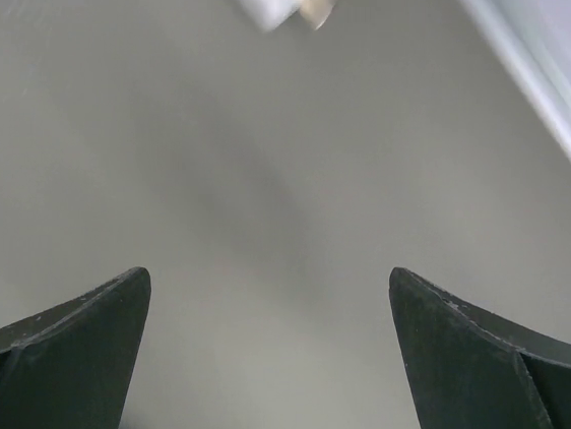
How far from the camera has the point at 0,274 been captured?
9.65 inches

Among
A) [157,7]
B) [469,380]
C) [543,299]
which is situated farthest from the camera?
[543,299]

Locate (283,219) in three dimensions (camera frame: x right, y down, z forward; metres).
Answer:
(-0.001, 0.003, 0.248)

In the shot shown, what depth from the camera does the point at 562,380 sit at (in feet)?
0.199

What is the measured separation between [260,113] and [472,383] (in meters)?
0.192

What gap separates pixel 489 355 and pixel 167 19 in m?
0.239

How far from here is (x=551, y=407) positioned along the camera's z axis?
0.063 metres

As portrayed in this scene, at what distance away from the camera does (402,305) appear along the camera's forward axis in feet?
0.442

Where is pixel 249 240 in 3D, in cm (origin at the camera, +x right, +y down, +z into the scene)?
(-2.3, 1.6, 24.8)

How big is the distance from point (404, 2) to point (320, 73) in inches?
2.57

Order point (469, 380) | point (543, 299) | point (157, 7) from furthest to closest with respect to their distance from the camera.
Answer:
point (543, 299) > point (157, 7) > point (469, 380)

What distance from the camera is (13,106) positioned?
0.237 meters

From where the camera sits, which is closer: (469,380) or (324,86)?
(469,380)

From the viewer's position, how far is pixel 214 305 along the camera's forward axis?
251 mm

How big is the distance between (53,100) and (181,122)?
7.8 cm

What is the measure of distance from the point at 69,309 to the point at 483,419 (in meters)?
0.099

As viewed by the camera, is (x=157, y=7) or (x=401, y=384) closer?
(x=157, y=7)

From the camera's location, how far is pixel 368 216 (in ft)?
0.819

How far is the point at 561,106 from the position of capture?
250 millimetres

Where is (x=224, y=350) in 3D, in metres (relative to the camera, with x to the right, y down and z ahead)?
(-0.040, 0.087, 0.254)

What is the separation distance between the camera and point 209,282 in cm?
25.0

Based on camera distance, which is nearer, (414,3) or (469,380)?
(469,380)

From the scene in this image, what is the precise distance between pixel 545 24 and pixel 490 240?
13.4 cm
